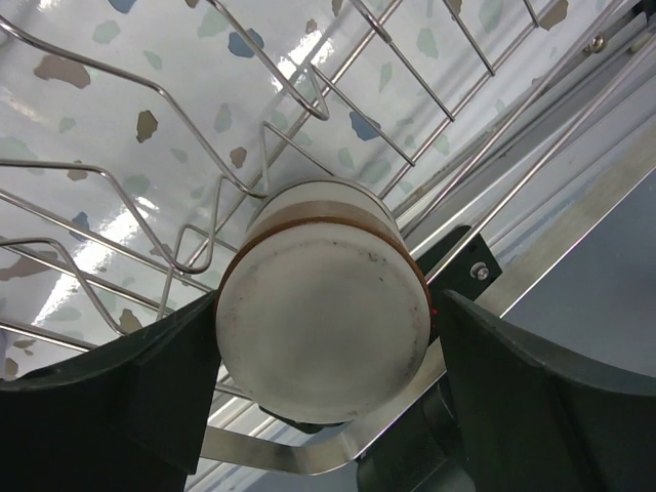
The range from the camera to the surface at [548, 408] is 7 centimetres.
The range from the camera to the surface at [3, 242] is 19 centimetres.
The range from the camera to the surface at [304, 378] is 12 centimetres.
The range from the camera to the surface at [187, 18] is 17 centimetres.
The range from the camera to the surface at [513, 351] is 9 centimetres.
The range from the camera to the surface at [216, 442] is 15 centimetres.
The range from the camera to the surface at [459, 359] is 12 centimetres.
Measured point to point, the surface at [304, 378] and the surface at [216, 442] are 5 centimetres apart.
